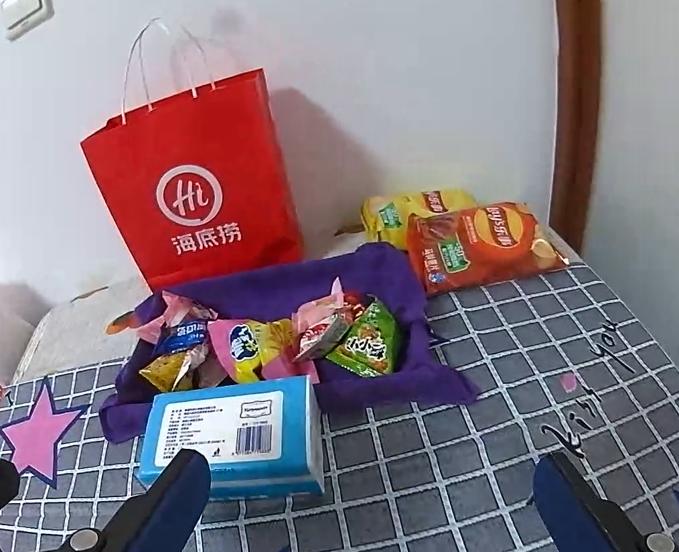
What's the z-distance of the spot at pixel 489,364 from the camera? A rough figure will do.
About 0.39 m.

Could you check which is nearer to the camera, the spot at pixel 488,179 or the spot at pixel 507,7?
The spot at pixel 507,7.

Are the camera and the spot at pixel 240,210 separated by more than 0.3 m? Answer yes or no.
Yes.

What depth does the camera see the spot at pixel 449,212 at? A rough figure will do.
About 0.51 m.

